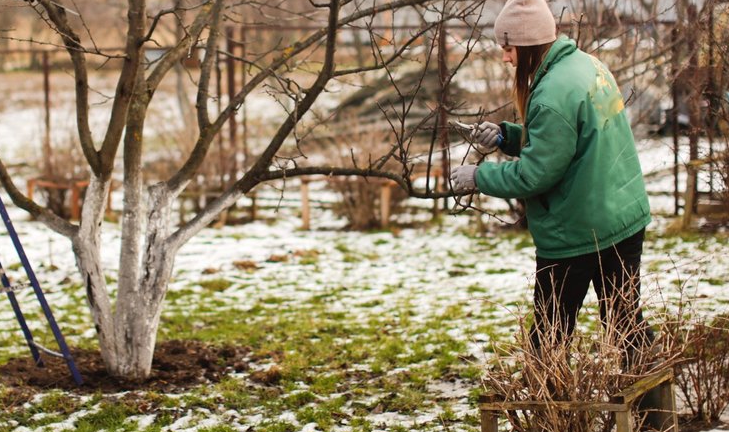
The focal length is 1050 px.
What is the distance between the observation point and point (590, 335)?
3.62m

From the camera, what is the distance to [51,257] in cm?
917

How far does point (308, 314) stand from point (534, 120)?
12.3ft

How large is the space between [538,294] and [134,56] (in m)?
2.21

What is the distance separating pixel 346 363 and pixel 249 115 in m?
15.6

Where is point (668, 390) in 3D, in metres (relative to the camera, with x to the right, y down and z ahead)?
(1.03, 0.59, 3.70)

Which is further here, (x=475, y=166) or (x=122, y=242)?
(x=122, y=242)

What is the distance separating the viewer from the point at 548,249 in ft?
12.1

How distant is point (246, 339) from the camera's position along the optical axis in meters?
6.26

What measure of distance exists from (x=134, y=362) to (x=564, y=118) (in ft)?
9.10

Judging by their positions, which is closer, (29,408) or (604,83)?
(604,83)

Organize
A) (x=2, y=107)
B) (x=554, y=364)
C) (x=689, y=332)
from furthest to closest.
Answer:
(x=2, y=107), (x=689, y=332), (x=554, y=364)

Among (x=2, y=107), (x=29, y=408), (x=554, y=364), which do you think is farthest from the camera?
(x=2, y=107)

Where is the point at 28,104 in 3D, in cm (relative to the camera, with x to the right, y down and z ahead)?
(-756, -250, 2313)

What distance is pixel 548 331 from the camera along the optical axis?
3.60 m

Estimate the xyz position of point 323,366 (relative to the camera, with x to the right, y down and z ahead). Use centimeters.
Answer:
(-22, 79, 561)

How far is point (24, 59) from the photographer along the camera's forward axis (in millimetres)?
26137

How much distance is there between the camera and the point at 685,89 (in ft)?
32.4

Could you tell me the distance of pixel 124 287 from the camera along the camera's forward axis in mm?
5146

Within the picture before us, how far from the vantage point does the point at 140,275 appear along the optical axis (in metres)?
5.16

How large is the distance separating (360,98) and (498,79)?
30.9 ft

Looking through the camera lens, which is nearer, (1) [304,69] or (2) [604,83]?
(2) [604,83]

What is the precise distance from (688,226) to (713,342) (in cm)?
454
